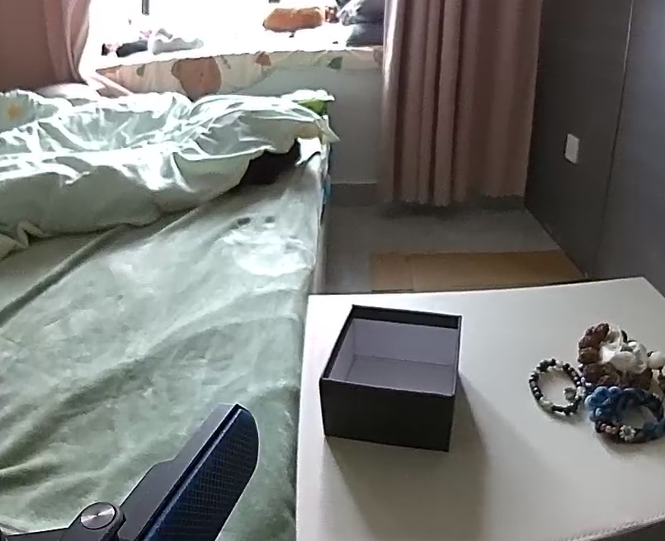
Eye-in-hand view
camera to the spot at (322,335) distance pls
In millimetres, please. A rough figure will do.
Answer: 531 mm
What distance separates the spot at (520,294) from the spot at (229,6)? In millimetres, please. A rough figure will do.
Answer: 2627 mm
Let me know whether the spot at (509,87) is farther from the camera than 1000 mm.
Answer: Yes
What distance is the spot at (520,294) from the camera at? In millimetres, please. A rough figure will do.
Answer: 580 mm
